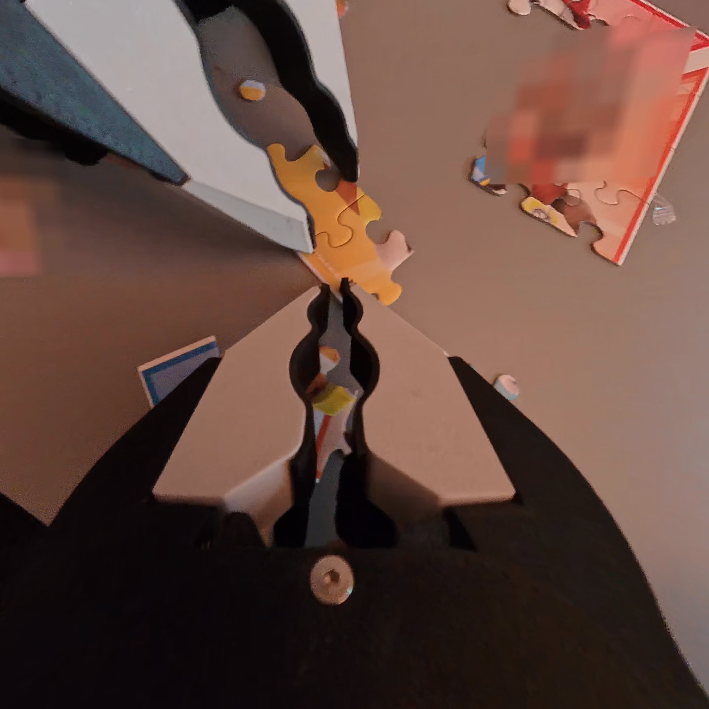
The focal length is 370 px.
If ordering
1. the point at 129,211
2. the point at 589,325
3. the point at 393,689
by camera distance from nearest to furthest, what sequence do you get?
1. the point at 393,689
2. the point at 129,211
3. the point at 589,325

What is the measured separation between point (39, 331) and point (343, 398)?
0.12m

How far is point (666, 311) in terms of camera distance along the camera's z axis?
170 mm

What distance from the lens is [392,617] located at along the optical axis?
0.162 feet

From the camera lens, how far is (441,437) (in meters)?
0.08

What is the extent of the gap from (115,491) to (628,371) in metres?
0.19

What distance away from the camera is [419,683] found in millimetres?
45

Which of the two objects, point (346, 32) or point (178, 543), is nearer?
point (178, 543)

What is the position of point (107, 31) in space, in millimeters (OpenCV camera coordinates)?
(-49, -64, 66)

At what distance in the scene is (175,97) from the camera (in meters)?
0.08

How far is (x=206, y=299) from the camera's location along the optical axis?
0.15 meters

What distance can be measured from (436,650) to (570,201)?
18.3 cm

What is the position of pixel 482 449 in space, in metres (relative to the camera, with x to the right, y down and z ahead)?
(0.024, 0.017, 0.075)

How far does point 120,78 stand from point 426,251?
4.75 inches

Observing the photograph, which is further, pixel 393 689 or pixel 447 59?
pixel 447 59

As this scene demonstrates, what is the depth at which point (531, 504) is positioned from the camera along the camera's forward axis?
0.07 m

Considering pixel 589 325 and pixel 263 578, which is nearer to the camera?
pixel 263 578

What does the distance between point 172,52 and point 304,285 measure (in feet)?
0.29

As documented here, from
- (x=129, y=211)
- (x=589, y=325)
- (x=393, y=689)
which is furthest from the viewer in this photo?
(x=589, y=325)

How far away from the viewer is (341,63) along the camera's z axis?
4.40 inches

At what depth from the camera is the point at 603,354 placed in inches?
6.54

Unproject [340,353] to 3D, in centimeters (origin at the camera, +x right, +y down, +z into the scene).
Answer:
(-0.6, -0.2, 15.3)

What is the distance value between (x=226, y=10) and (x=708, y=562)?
0.27m
